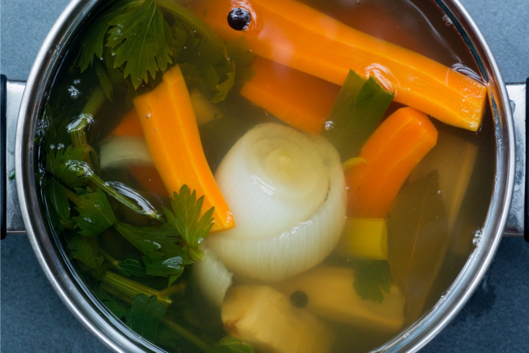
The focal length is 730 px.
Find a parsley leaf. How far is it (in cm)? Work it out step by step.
Position in the image: (158, 249)
Edge pixels: (118, 223), (183, 270)
Span in pixels = sqrt((183 - 118)^2 + (270 - 223)^2) = 80 px
Physical span ≈ 3.8 cm
Depth = focal length * physical span / span in pixels = 730 * 3.8 / 80 = 34.7 cm
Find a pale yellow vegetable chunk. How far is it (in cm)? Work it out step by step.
Position in the image: (345, 299)
Edge pixels: (288, 279), (403, 319)
Span in pixels = sqrt((403 - 288)^2 + (319 - 279)^2) = 122 px
Physical span ≈ 6.0 cm
Depth = focal length * physical span / span in pixels = 730 * 6.0 / 122 = 35.9 cm
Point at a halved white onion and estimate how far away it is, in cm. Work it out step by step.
Position in the image: (280, 202)
Edge pixels: (264, 280), (295, 129)
Span in pixels = sqrt((295 - 264)^2 + (280 - 129)^2) = 154 px
Physical span ≈ 7.4 cm
Depth = focal length * physical span / span in pixels = 730 * 7.4 / 154 = 35.1 cm
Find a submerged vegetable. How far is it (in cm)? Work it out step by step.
Position in the image: (179, 143)
Edge pixels: (155, 88), (217, 229)
Span in pixels = sqrt((217 - 155)^2 + (229 - 88)^2) = 154 px
Physical span ≈ 7.4 cm
Depth = focal length * physical span / span in pixels = 730 * 7.4 / 154 = 35.1 cm
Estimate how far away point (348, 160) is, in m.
0.358
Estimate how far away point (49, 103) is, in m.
0.347
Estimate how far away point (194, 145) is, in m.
0.349
